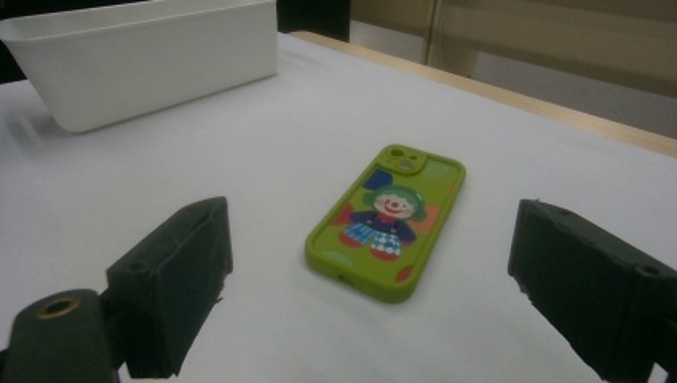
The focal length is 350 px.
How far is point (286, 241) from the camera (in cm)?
24.4
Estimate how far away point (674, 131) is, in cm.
174.5
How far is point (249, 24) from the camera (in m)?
0.41
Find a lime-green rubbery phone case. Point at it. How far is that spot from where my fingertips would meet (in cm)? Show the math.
Where the fingertips would meet: pixel (365, 211), depth ≈ 11.2 cm
Lime-green rubbery phone case: pixel (369, 243), depth ≈ 22.7 cm
Ahead = object depth - fingertip depth = 22.7 - 11.2 = 11.5 cm
Right of the fingertips ≈ 1.2 cm
Down from the fingertips ≈ 2.8 cm
Straight-line distance = sqrt(ahead^2 + right^2 + down^2) = sqrt(11.5^2 + 1.2^2 + 2.8^2) = 11.9 cm
